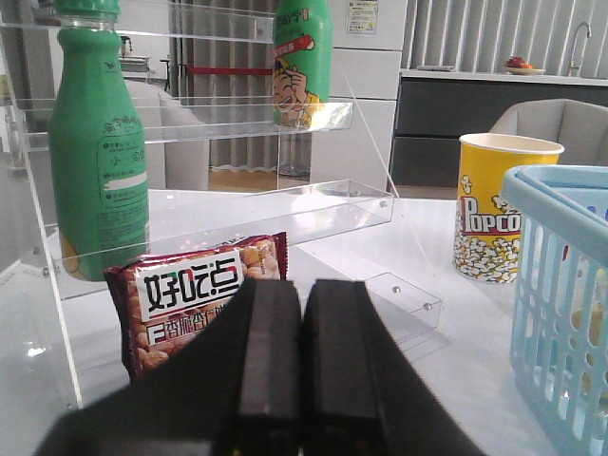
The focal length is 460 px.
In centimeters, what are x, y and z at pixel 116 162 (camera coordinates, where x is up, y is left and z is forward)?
(3.1, 13.3, 33.2)

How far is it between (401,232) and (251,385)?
717 millimetres

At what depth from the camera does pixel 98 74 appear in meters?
0.322

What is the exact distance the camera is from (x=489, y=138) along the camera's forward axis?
63.7cm

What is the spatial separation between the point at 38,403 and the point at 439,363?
1.129 feet

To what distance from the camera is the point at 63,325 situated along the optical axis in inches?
12.02

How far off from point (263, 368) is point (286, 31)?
466 millimetres

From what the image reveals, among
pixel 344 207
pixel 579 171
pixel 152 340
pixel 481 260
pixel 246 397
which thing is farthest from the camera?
pixel 481 260

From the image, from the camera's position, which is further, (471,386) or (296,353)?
(471,386)

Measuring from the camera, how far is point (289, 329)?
0.303 feet

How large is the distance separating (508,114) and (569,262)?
1524 mm

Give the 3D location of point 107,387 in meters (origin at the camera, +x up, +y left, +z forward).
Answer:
(-0.149, 0.162, 0.388)

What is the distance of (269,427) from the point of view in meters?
0.070

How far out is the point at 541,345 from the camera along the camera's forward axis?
14.30 inches

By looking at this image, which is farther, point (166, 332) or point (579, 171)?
point (579, 171)

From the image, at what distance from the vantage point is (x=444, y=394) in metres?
0.401

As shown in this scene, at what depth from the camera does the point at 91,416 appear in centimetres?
6.2

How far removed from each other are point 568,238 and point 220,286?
0.237m

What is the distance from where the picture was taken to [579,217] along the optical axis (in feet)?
0.921

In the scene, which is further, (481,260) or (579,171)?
(481,260)

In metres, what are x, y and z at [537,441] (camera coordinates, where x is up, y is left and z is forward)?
(-0.177, -0.176, 0.355)

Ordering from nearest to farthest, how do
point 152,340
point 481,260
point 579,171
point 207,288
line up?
point 152,340
point 207,288
point 579,171
point 481,260
